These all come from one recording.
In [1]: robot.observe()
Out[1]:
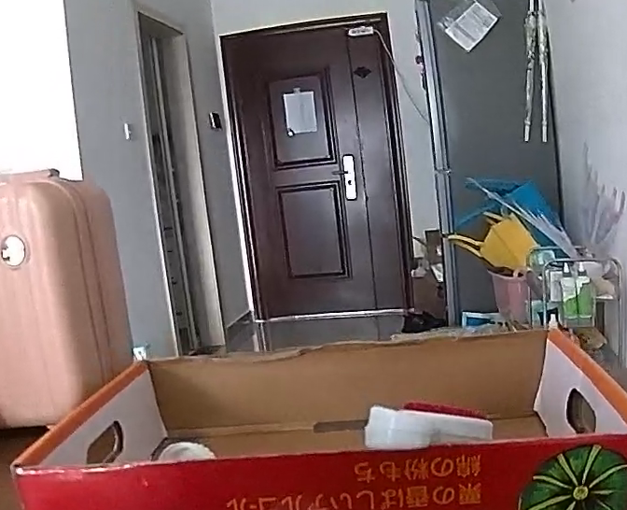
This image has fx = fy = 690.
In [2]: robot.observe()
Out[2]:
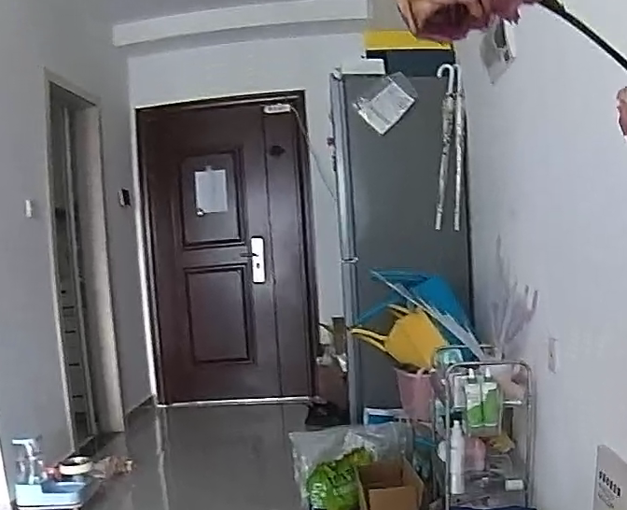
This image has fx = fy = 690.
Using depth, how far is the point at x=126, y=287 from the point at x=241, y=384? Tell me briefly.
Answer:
Estimated: 3.5 ft.
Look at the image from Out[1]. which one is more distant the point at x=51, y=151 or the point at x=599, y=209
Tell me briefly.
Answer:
The more distant is the point at x=51, y=151.
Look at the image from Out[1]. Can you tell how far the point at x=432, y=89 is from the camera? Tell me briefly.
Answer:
Roughly 10.1 ft from the viewpoint.
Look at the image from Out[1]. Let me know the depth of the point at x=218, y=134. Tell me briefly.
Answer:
15.8 ft.
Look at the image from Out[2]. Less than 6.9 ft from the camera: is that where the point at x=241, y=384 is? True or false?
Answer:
false
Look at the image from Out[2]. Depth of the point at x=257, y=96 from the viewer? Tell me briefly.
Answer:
It's roughly 15.7 ft from the lens.
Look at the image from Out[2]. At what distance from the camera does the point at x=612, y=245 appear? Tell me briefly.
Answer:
Its depth is about 4.4 ft.
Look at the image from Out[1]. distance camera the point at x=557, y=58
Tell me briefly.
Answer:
9.1 ft from the camera.
